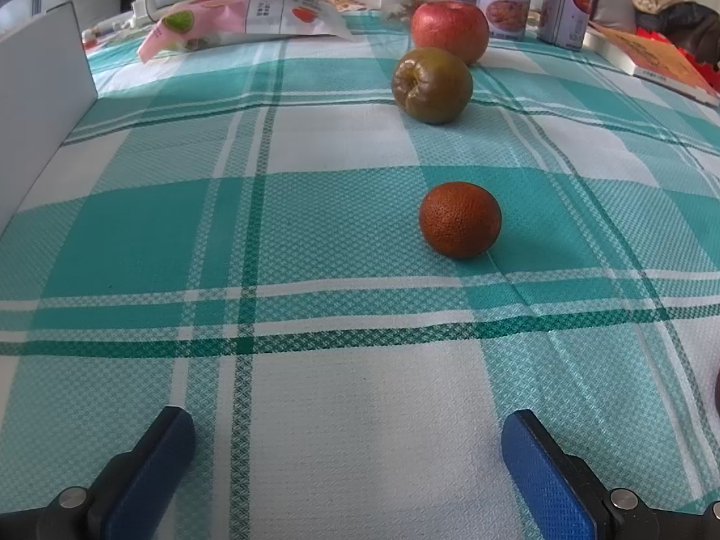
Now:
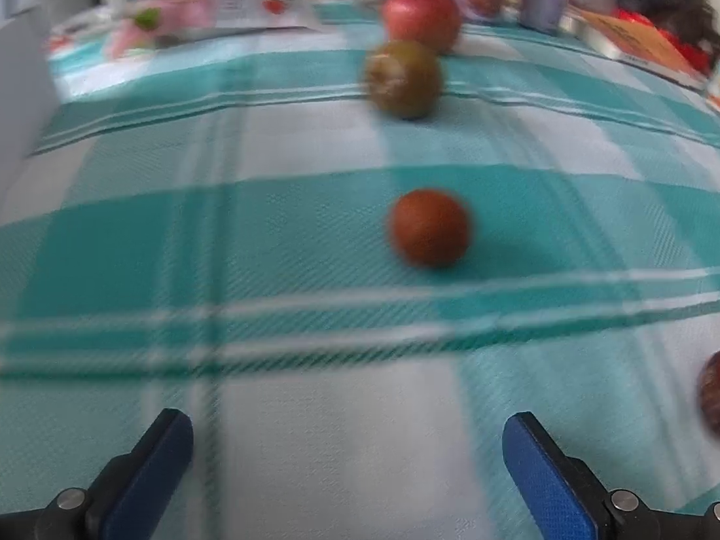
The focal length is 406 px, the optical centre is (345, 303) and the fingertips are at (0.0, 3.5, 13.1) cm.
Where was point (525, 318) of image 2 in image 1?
[548, 309]
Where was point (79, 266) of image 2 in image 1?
[110, 248]
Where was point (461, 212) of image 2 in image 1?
[488, 206]
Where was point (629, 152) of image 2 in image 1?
[647, 162]
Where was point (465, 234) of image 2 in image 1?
[491, 227]
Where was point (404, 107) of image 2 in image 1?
[432, 112]
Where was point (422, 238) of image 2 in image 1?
[449, 230]
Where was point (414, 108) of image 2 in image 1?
[441, 113]
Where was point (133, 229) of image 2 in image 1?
[166, 214]
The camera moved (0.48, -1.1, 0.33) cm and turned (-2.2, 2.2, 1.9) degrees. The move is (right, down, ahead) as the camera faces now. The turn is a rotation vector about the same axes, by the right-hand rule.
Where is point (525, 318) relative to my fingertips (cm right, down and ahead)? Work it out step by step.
Same point in image 1: (548, 309)
Lens distortion: noticeable, but triangulation still works here
Without the rotation = (548, 309) rotated by (2.2, -2.2, -1.9) degrees = (529, 287)
Parallax in y = 287 - 318 = -31 px
Pixels from centre = 287 - 303 = -16 px
Depth = (focal length * move down - pixels from centre * move ahead) / parallax = (406 * (-1.1) - (-16) * 0.33) / (-31) = (-446.6 - (-5.28)) / (-31) = -441.32 / (-31) = 14.2 cm
Right of the camera ≈ 6.8 cm
Down from the camera ≈ 0.6 cm
Offset = (right, down, depth) - fingertips = (6.8, 0.6, 14.2) - (0.0, 3.5, 13.1) = (6.8, -2.9, 1.1) cm
Would the fingertips close on that exact spot? no
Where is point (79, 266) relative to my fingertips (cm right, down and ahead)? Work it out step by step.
Same point in image 1: (110, 248)
Lens distortion: noticeable, but triangulation still works here
Without the rotation = (110, 248) rotated by (2.2, -2.2, -1.9) degrees = (85, 239)
Parallax in y = 239 - 266 = -27 px
Pixels from centre = 239 - 303 = -64 px
Depth = (focal length * move down - pixels from centre * move ahead) / parallax = (406 * (-1.1) - (-64) * 0.33) / (-27) = (-446.6 - (-21.12)) / (-27) = -425.48 / (-27) = 15.8 cm
Right of the camera ≈ -12.3 cm
Down from the camera ≈ -1.7 cm
Offset = (right, down, depth) - fingertips = (-12.3, -1.7, 15.8) - (0.0, 3.5, 13.1) = (-12.3, -5.2, 2.7) cm
Would the fingertips close on that exact spot? no
